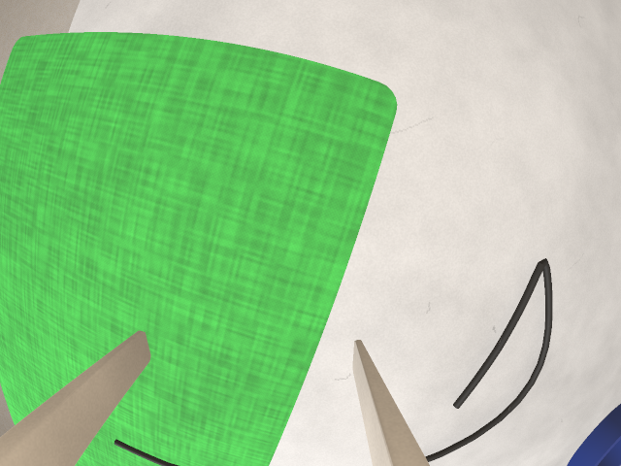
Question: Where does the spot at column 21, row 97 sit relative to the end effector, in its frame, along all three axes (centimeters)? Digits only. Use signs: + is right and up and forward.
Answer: (-12.3, 10.8, 1.7)

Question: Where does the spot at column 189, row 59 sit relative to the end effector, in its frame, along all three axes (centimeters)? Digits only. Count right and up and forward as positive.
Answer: (-2.1, 10.3, 1.5)

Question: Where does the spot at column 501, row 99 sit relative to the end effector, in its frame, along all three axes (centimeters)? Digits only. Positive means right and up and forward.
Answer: (9.7, 9.2, 1.3)

